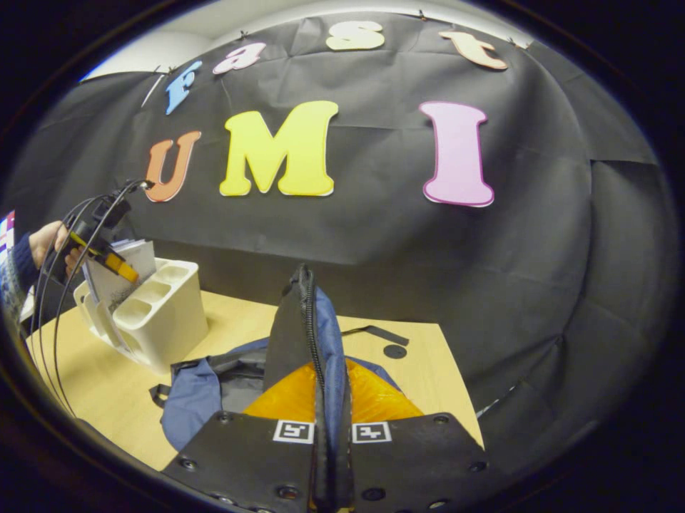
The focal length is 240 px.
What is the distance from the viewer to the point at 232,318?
578 millimetres

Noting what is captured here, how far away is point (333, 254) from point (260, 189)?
284 mm

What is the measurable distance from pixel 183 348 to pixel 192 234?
45.3 cm

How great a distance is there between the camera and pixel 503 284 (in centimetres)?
49.7

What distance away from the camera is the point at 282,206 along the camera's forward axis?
1.906ft

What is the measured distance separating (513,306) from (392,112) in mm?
641

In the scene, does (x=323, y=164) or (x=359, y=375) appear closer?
(x=359, y=375)

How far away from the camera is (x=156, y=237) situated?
706mm

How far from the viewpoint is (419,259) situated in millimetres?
541

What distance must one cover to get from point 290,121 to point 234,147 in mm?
191

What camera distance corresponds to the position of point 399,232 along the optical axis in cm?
52.8

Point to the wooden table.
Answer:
[92,385]

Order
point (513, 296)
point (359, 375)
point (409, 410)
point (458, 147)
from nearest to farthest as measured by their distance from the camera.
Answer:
point (409, 410) < point (359, 375) < point (458, 147) < point (513, 296)

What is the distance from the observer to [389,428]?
0.057 meters

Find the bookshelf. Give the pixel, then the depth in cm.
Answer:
(167, 320), 33.0 cm

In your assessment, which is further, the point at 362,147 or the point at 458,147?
the point at 362,147

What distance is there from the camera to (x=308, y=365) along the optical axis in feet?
0.401

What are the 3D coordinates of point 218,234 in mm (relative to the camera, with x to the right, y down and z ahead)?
(-372, -84, 640)

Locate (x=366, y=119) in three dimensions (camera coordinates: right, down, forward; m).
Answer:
(0.064, -0.389, 0.488)
